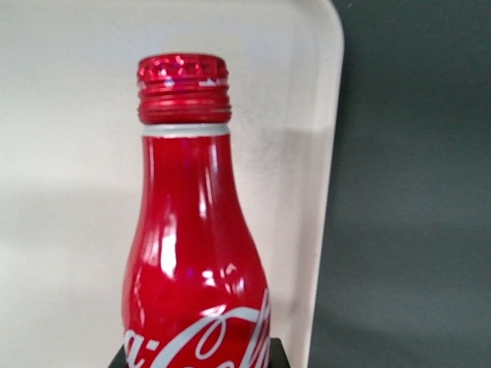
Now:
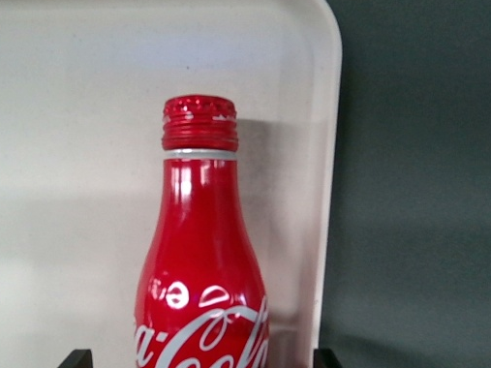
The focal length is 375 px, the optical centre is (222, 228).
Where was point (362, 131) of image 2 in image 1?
[358, 116]
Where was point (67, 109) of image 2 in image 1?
[102, 90]
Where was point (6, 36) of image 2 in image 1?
[48, 23]
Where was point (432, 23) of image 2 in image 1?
[420, 26]
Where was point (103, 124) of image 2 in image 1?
[134, 104]
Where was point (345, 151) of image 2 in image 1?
[343, 133]
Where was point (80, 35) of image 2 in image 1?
[115, 24]
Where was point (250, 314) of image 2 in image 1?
moved
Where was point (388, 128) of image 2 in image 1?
[380, 114]
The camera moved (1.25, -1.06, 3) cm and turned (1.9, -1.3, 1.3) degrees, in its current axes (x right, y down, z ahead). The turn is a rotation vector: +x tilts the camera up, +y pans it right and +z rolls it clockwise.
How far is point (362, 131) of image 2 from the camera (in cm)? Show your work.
In image 1: (358, 116)
Lens distortion: small
Corrected for the turn = (358, 116) rotated by (-1.9, 1.3, -1.3) degrees = (364, 125)
Parallax in y = 125 - 131 = -6 px, too small to triangulate
Depth by eye: about 16.8 cm
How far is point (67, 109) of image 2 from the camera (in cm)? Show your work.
In image 1: (102, 90)
Lens distortion: small
Corrected for the turn = (102, 90) rotated by (-1.9, 1.3, -1.3) degrees = (110, 107)
Parallax in x = 110 - 67 = 43 px
Pixels from centre = 110 - 222 = -112 px
Depth = (focal length * move right - pixels from centre * move ahead) / parallax = (375 * 1.25 - (-112) * 3) / 43 = (468.75 - (-336)) / 43 = 804.75 / 43 = 18.7 cm
